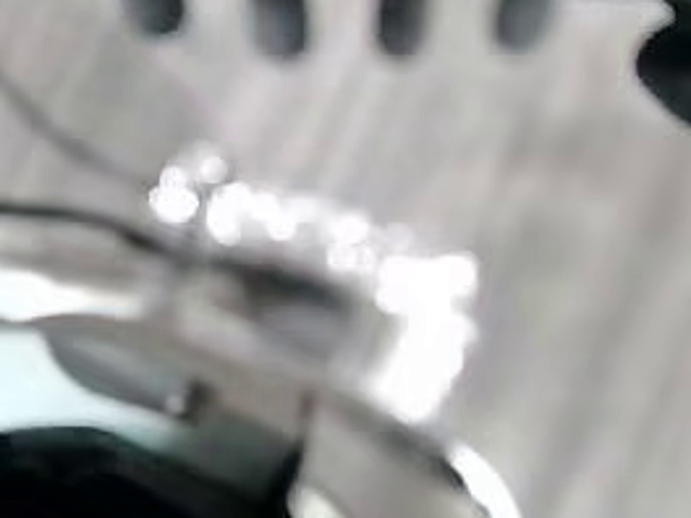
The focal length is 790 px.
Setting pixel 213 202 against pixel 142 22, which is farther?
pixel 213 202

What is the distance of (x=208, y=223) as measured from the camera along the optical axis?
0.610 m

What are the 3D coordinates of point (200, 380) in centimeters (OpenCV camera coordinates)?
(-3.5, 3.0, 19.5)

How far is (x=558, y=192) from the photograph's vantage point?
2.040 ft

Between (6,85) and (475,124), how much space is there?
363mm

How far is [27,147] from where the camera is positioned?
600mm

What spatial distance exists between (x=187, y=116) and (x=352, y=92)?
0.129 meters

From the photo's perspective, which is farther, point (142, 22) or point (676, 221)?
point (676, 221)

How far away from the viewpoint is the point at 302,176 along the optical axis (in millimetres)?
610

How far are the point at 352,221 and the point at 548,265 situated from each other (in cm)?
15.6

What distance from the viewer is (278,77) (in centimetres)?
60.3

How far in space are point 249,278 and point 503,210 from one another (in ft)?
0.668

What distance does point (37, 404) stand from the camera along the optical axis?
0.600 ft

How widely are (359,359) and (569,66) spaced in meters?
0.278

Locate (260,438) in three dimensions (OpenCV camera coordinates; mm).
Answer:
(-20, 41, 186)

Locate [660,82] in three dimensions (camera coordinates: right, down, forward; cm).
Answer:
(3.0, -1.7, 7.8)

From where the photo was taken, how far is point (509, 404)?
63.4 centimetres

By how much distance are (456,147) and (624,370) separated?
0.217 meters

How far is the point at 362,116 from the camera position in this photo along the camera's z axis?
60.9 centimetres

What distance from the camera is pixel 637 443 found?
645mm
